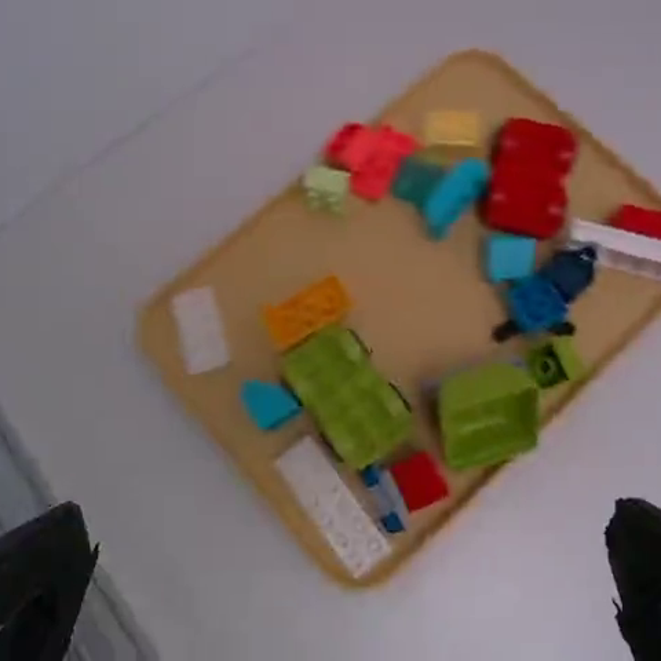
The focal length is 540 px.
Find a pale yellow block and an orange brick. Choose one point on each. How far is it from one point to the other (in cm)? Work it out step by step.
Pale yellow block: at (452, 131), depth ≈ 43.0 cm
Orange brick: at (306, 310), depth ≈ 39.1 cm
Offset across the image ≈ 18.5 cm
Depth offset = 43.0 − 39.1 = 3.9 cm
Distance = √(offset across the image² + depth offset²) = √(18.5² + 3.9²) = 18.9 cm
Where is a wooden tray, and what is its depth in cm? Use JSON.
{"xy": [409, 310], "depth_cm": 41.1}
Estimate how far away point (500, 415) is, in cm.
36.5
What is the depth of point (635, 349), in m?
0.402
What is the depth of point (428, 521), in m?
0.373
